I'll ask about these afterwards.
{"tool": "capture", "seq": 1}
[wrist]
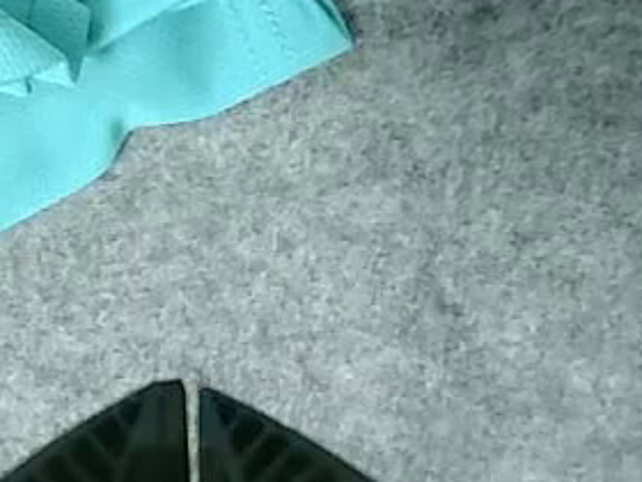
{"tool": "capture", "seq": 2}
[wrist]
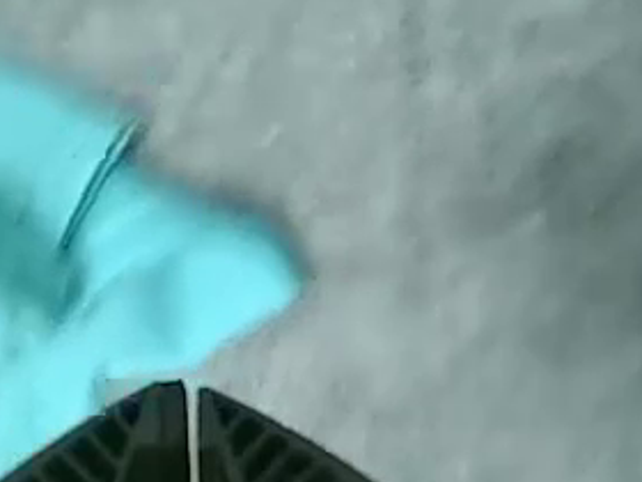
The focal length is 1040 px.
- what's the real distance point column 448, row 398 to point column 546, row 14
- 6.7 centimetres
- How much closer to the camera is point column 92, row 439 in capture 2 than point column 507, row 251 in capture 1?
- 8.3 centimetres
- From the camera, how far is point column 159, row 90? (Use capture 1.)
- 18.2 centimetres
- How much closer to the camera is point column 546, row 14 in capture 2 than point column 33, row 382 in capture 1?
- 3.1 centimetres
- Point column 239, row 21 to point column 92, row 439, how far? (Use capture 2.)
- 9.2 centimetres
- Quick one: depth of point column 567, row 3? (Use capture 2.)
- 17.5 centimetres
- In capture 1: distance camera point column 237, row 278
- 20.0 centimetres
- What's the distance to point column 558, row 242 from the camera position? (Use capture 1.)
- 20.0 centimetres
